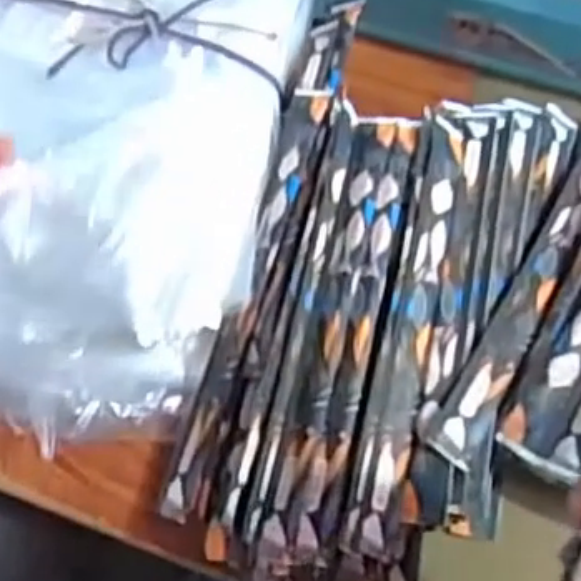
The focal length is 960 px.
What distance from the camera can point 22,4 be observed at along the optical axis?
537mm

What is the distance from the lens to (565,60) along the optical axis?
56.1 centimetres

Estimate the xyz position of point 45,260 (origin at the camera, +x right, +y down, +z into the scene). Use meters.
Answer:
(-0.123, -0.016, 0.492)

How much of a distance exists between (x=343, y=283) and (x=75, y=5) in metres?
0.22

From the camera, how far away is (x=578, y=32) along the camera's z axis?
55.4 centimetres

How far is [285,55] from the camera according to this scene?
21.53 inches

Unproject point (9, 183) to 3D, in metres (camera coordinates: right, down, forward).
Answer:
(-0.140, -0.054, 0.485)

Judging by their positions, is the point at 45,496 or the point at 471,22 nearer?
the point at 45,496

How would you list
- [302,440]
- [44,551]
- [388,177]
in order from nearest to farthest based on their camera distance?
[302,440] < [388,177] < [44,551]

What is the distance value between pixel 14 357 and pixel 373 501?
0.653 ft

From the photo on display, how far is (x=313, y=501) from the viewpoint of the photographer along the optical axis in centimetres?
45.0

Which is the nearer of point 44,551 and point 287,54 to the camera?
point 287,54

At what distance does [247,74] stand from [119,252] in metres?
0.13

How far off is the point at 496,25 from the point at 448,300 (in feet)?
0.58

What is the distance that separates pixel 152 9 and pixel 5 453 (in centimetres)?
24.7

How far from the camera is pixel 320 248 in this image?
50.2 centimetres

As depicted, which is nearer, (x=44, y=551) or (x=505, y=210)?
(x=505, y=210)

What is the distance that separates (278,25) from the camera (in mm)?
536

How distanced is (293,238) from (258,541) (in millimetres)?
150

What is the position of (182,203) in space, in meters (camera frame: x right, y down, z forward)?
(-0.057, -0.046, 0.512)

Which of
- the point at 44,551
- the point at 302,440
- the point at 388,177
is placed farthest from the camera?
the point at 44,551

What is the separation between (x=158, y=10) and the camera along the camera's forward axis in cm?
52.3

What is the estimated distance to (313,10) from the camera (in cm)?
58.4
